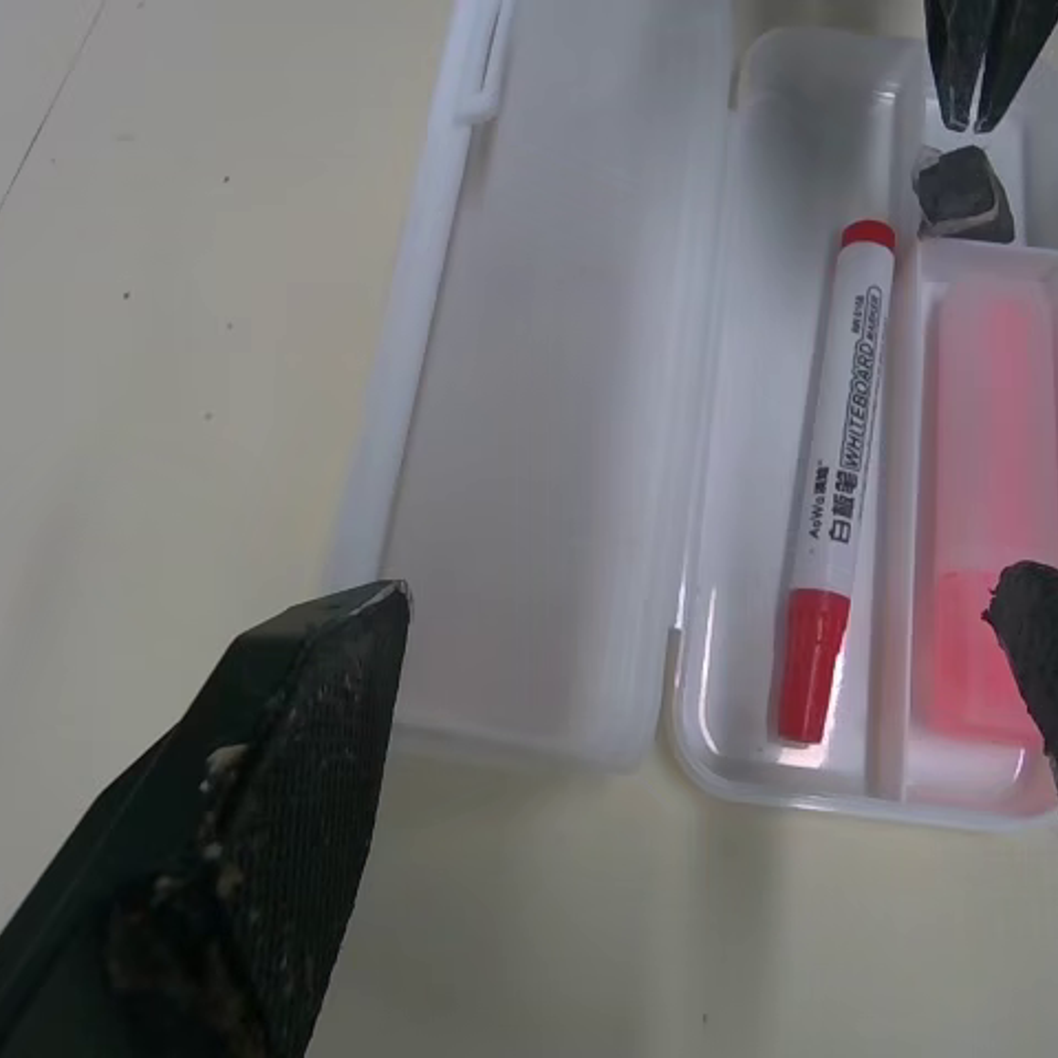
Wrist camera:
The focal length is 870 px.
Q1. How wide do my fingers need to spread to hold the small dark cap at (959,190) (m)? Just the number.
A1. 0.020

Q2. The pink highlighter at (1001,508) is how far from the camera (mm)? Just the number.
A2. 197

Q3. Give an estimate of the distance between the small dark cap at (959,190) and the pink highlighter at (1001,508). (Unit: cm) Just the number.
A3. 8.4

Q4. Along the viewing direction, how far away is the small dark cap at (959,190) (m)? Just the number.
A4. 0.219

